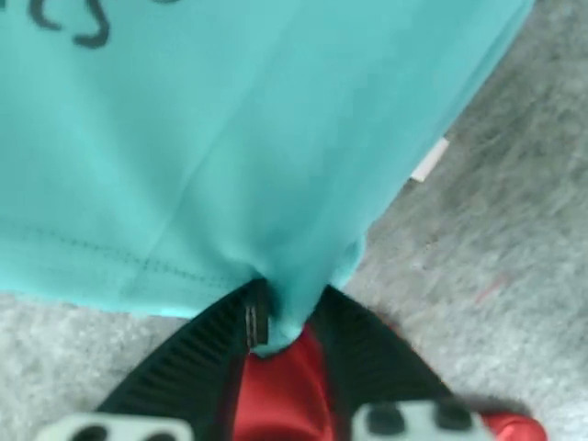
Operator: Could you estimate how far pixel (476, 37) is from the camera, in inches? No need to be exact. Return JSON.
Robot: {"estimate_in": 4}
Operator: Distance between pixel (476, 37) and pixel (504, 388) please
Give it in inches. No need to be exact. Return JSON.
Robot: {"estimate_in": 6}
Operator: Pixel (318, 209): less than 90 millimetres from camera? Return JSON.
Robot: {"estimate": false}
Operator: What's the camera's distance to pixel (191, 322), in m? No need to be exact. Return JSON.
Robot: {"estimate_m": 0.11}
